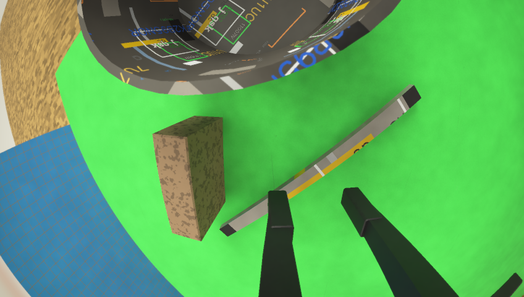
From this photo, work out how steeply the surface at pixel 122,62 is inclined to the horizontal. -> 82 degrees
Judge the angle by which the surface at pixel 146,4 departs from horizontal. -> 77 degrees
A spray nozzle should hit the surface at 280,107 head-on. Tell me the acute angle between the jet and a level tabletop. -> 90 degrees
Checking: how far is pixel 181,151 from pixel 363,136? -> 4 inches
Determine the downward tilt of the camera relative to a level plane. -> 68 degrees
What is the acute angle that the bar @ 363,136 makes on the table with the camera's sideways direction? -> 43 degrees
